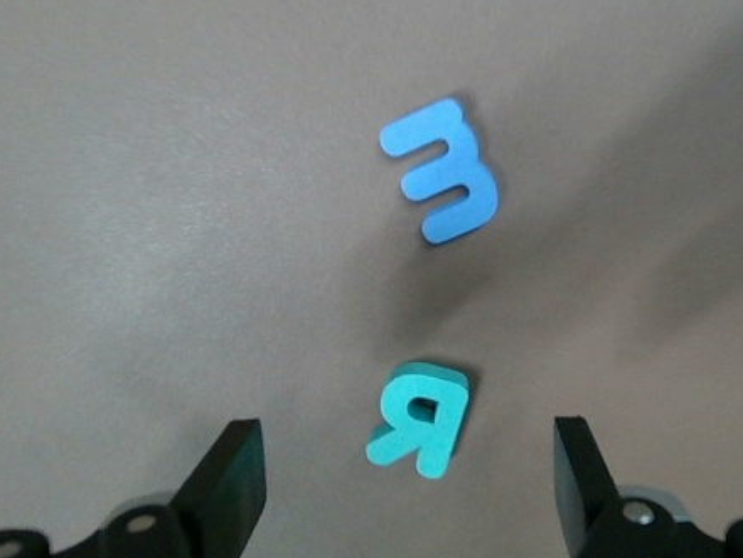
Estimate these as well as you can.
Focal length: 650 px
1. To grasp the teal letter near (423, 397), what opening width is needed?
25 mm
